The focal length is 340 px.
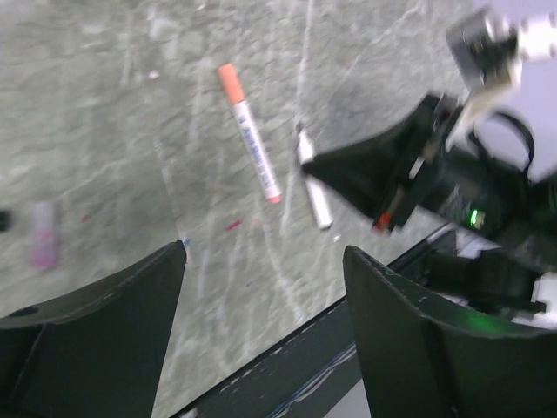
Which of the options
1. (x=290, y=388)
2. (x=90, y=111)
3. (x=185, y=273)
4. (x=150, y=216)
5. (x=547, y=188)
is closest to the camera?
(x=547, y=188)

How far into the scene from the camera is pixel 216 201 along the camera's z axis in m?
0.279

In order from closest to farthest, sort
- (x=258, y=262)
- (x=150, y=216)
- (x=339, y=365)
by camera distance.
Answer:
(x=150, y=216), (x=258, y=262), (x=339, y=365)

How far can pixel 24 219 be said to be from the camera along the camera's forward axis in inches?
7.75

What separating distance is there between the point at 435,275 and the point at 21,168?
491 millimetres

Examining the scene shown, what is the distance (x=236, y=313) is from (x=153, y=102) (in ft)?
0.606

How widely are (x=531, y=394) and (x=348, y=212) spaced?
1.157 feet

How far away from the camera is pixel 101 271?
226 millimetres

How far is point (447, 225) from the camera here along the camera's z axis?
0.565 metres

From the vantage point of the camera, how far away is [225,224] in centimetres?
28.7

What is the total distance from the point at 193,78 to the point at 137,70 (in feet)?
0.137

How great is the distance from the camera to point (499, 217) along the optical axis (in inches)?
8.97

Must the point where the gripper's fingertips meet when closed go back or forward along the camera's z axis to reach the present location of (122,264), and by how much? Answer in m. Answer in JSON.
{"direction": "forward", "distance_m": 0.085}

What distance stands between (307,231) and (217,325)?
0.128 meters

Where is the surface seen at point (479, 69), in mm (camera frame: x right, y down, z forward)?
(118, -83, 196)

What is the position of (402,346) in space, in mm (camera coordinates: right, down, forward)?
(29, 31, 78)

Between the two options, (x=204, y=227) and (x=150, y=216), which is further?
(x=204, y=227)

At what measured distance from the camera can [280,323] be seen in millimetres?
337

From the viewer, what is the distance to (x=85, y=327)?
0.240ft

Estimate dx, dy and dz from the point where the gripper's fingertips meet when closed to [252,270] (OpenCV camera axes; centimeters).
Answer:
(-1.6, 3.6, 15.9)

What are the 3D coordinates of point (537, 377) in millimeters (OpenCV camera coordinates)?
(33, 21, 42)

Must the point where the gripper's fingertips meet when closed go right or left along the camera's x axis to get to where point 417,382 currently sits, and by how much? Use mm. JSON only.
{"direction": "right", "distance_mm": 35}

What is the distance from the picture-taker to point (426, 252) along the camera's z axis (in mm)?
507

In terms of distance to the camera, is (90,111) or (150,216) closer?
(90,111)

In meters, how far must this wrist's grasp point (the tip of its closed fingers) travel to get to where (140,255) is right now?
0.131

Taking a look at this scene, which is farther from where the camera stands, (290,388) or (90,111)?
(290,388)

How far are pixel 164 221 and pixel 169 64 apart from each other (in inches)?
4.48
